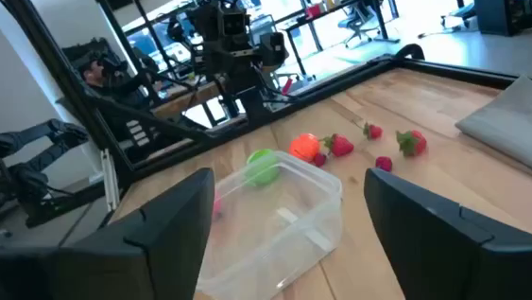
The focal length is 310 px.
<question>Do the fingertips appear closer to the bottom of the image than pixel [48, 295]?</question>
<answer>no</answer>
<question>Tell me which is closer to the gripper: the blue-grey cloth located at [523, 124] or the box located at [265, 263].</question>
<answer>the box</answer>
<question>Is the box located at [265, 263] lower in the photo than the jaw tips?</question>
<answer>yes</answer>
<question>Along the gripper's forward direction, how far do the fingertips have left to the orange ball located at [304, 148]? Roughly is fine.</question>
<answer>0.36 m</answer>
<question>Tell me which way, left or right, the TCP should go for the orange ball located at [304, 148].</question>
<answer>right</answer>
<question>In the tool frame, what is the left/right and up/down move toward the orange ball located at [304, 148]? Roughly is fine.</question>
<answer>0.05 m right / 0.15 m down</answer>
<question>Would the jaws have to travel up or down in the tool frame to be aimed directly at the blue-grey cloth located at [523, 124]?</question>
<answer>down</answer>
